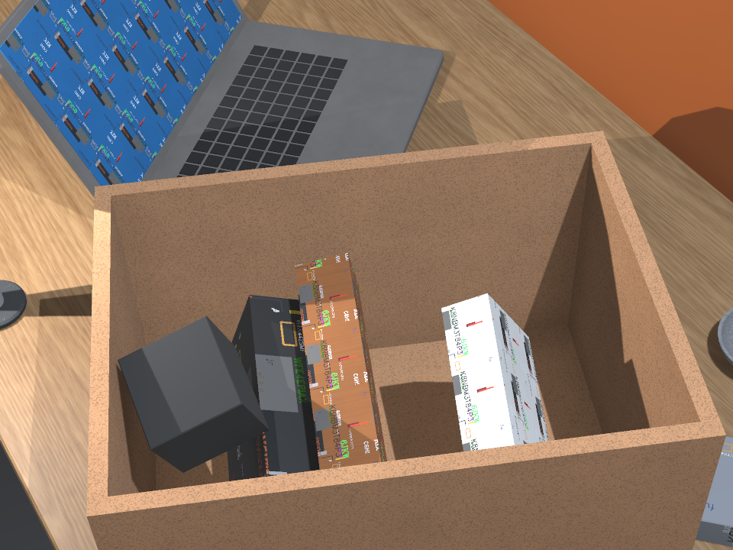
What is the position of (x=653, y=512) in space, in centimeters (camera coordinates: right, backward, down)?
(19.3, -85.3, 16.0)

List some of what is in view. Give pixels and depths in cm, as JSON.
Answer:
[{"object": "laptop", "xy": [205, 88], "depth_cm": 139.2}]

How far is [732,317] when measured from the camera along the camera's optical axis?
1.132 metres

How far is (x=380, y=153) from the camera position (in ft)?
4.296

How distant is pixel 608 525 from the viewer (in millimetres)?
857

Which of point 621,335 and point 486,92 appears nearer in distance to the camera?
point 621,335

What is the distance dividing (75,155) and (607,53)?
0.563m

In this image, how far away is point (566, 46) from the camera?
140.7 centimetres

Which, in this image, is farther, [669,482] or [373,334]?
[373,334]

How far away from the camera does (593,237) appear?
102.1 centimetres

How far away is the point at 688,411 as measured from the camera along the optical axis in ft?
2.717

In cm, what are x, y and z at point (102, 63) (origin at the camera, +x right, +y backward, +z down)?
(-26.0, -125.1, -20.9)

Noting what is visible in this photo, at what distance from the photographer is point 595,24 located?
52.83 inches

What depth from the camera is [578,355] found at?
3.683 ft

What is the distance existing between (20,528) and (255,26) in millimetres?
777

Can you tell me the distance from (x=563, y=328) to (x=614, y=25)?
1.171 feet

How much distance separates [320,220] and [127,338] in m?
0.178

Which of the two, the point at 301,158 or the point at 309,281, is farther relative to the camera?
the point at 301,158
